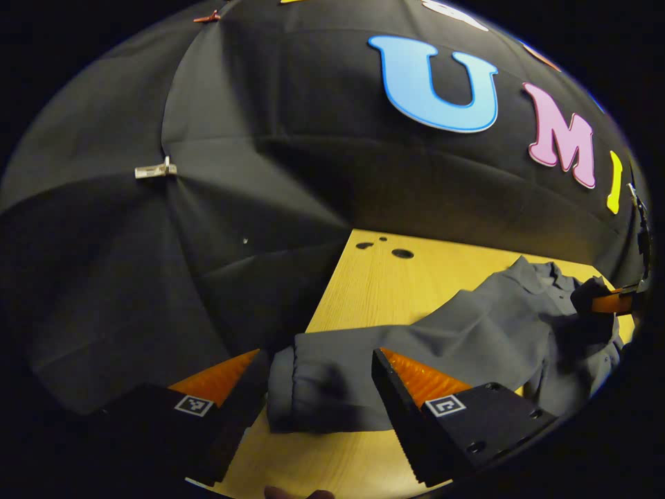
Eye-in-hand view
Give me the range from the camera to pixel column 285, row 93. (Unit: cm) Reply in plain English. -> Measured from the camera, pixel column 285, row 93 is 39.0cm away.
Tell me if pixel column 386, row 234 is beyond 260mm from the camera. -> yes
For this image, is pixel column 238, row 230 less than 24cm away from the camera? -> no
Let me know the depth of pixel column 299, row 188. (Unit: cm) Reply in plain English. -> From the viewpoint of this photo, pixel column 299, row 188 is 55.2cm away.
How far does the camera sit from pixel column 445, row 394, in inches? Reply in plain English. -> The camera is separated from pixel column 445, row 394 by 2.8in.
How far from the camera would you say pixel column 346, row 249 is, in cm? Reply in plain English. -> The estimated depth of pixel column 346, row 249 from the camera is 52.7cm.
